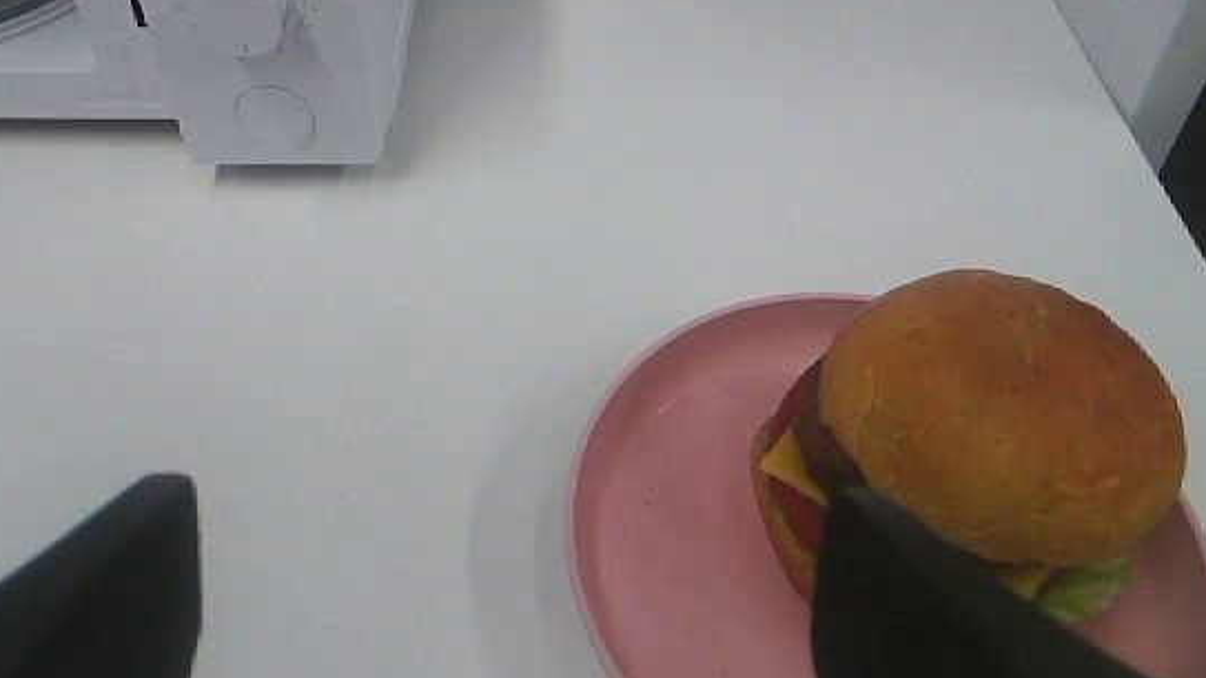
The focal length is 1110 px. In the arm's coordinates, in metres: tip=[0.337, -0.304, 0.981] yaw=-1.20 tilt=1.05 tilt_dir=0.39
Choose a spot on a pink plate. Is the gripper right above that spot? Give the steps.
Pink plate: at (675, 530)
Going straight down, the gripper lands: below the picture
Gap right in the picture ≈ 0.055 m
Gap up in the picture ≈ 0.123 m
Picture right, in the arm's axes = (cos(yaw), sin(yaw)) = (cos(-1.20), sin(-1.20)) = (0.362, -0.932)
Picture up, in the arm's axes = (-sin(yaw), cos(yaw)) = (0.932, 0.362)
Move = gap right × picture right + gap up × picture up = 0.055 × (0.362, -0.932) + 0.123 × (0.932, 0.362) = (0.135, -0.007) m
Target = tip + move = (0.337, -0.304) + (0.135, -0.007) = (0.472, -0.311) m
Distance to move = √(0.135² + (-0.007)²) = 0.135 m
Lined up (within 0.02 m)? 0.135 ≥ 0.02, so no
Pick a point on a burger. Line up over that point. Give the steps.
Burger: at (983, 435)
Going straight down, the gripper lands: below the picture
Gap right in the picture ≈ 0.131 m
Gap up in the picture ≈ 0.110 m
Picture right, in the arm's axes = (cos(yaw), sin(yaw)) = (cos(-1.20), sin(-1.20)) = (0.362, -0.932)
Picture up, in the arm's axes = (-sin(yaw), cos(yaw)) = (0.932, 0.362)
Move = gap right × picture right + gap up × picture up = 0.131 × (0.362, -0.932) + 0.110 × (0.932, 0.362) = (0.150, -0.082) m
Target = tip + move = (0.337, -0.304) + (0.150, -0.082) = (0.487, -0.386) m
Distance to move = √(0.150² + (-0.082)²) = 0.171 m
Lined up before moving (within 0.02 m)? 0.171 ≥ 0.02, so no
